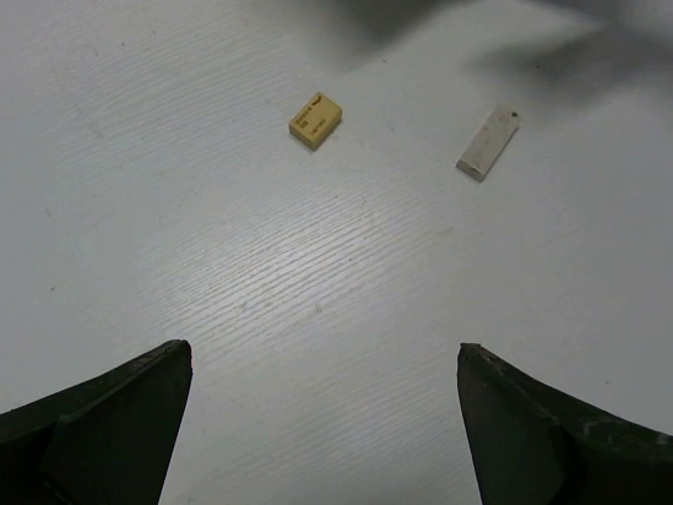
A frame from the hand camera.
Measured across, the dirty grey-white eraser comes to 0.02 meters.
